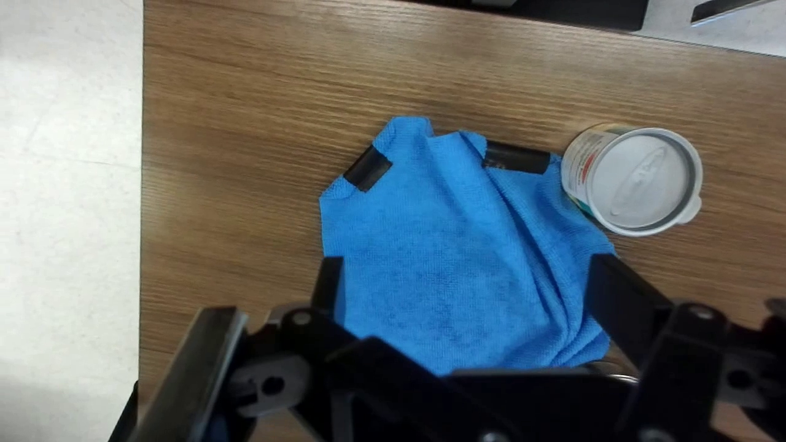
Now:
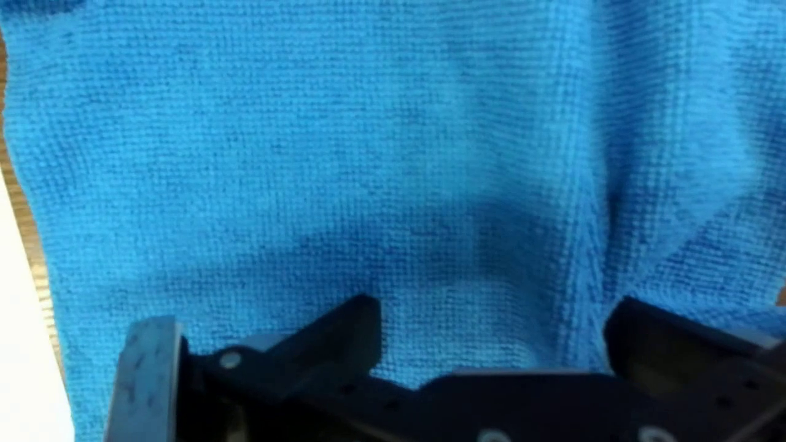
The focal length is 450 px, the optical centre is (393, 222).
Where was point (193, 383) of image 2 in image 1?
on the gripper
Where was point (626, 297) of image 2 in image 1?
on the gripper
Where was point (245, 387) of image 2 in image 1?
on the gripper
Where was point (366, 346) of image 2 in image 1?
on the gripper
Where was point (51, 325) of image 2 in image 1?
[141, 242]
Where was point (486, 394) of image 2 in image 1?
on the gripper
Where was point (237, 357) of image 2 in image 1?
on the gripper
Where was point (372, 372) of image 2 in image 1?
on the gripper
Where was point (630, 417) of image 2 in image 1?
on the gripper
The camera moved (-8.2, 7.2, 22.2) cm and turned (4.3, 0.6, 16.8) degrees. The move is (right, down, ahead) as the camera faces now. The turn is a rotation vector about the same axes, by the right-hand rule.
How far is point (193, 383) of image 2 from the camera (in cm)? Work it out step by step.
Match in image 1: it moves with the camera, so can't triangulate
Depth by eye ~ 9.1 cm
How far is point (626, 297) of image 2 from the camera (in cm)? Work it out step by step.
Match in image 1: it moves with the camera, so can't triangulate
Depth by eye ~ 13.5 cm
